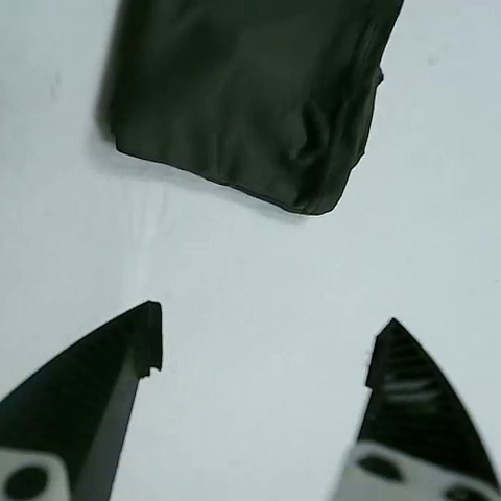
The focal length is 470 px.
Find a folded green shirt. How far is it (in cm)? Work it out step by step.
Position in the image: (251, 94)
Edges: (112, 45), (373, 113)
Apparent size = sqrt((373 - 112)^2 + (113 - 45)^2) = 270 px
Actual size: about 17.0 cm
Distance from the camera = focal length * actual size / apparent size = 470 * 17.0 / 270 = 29.6 cm
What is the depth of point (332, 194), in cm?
30.0
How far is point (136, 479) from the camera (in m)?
0.299
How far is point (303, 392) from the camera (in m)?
0.328
